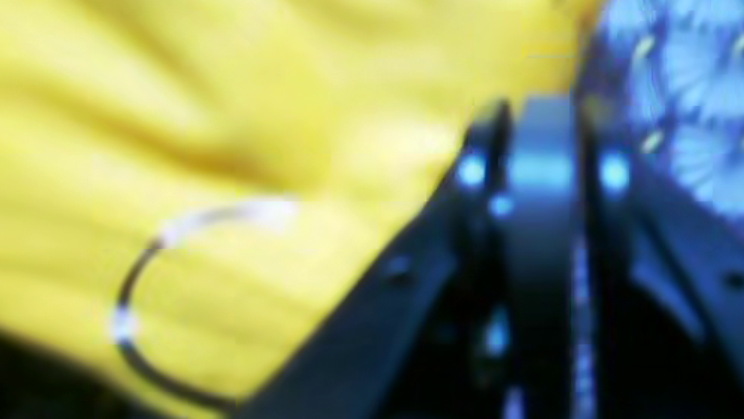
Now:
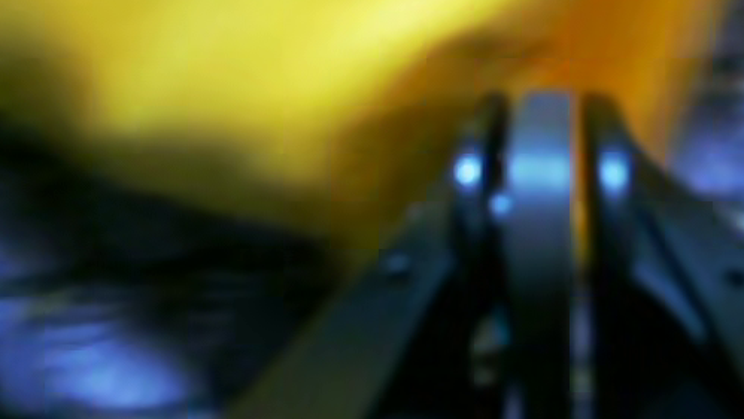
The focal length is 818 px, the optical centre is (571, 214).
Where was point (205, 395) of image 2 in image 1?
out of view
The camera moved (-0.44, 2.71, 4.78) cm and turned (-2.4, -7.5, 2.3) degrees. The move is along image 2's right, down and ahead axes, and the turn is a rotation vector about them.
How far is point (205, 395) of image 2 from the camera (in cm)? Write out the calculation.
Match in image 1: out of view, so can't triangulate
Depth: about 15.4 cm
